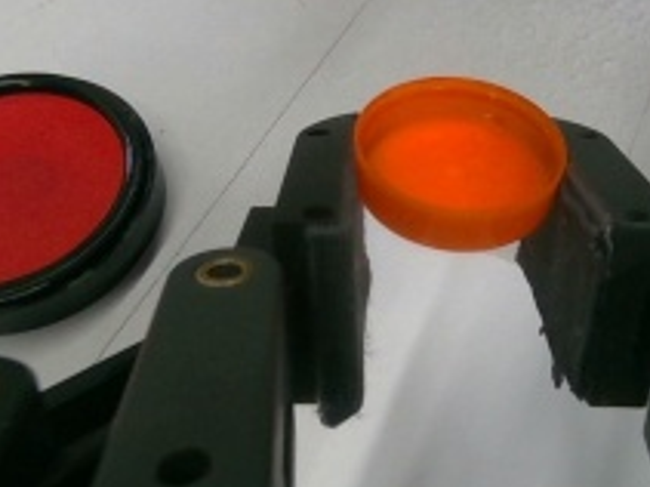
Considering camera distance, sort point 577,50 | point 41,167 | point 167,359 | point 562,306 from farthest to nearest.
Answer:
point 577,50, point 41,167, point 562,306, point 167,359

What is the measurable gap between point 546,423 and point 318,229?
9.2 centimetres

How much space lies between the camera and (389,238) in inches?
6.66

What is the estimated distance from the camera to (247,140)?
0.19 metres

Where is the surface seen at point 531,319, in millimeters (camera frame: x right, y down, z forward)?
(50, 18, 156)

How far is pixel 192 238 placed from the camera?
17.3cm

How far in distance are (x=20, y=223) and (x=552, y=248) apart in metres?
0.12

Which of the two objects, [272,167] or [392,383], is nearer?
[392,383]

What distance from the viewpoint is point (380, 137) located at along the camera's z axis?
0.277 ft

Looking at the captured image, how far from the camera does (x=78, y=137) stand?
174mm

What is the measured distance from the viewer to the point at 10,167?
0.559 ft

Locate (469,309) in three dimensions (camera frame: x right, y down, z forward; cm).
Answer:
(3.5, 1.6, 15.8)

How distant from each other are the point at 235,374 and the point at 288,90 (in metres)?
0.14

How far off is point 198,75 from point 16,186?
6.0 cm

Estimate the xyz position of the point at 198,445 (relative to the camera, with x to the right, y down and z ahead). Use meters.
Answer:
(-0.010, 0.016, 0.055)

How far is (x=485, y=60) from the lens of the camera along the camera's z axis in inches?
7.84

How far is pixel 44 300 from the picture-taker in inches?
6.07

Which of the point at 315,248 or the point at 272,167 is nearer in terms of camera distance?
the point at 315,248

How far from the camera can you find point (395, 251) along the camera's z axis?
16.8cm

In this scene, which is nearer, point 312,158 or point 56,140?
point 312,158

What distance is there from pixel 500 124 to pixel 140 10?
0.16 m

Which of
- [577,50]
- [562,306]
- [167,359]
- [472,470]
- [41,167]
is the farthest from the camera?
[577,50]

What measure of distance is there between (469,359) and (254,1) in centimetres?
13.3
